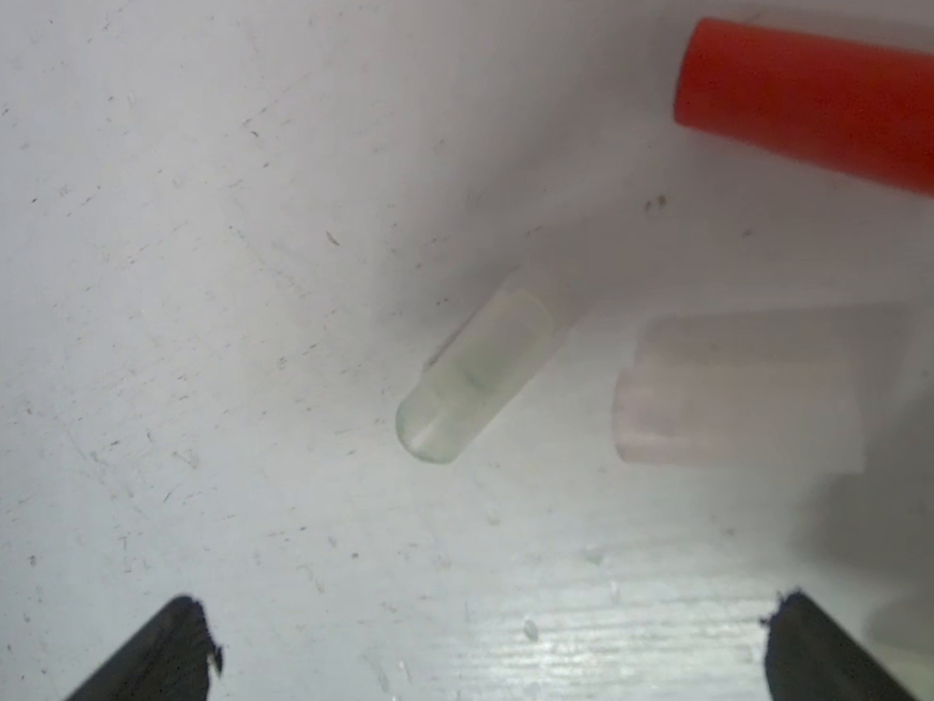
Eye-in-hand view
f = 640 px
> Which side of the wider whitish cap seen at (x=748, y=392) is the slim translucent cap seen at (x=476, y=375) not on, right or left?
right
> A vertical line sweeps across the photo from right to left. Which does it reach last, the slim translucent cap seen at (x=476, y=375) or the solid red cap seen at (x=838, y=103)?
the slim translucent cap
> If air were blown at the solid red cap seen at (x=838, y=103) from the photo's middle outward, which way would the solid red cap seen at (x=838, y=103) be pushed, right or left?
right
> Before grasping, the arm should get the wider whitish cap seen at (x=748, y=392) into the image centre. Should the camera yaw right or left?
right
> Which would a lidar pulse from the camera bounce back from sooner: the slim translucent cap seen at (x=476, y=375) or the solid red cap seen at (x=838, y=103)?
the solid red cap
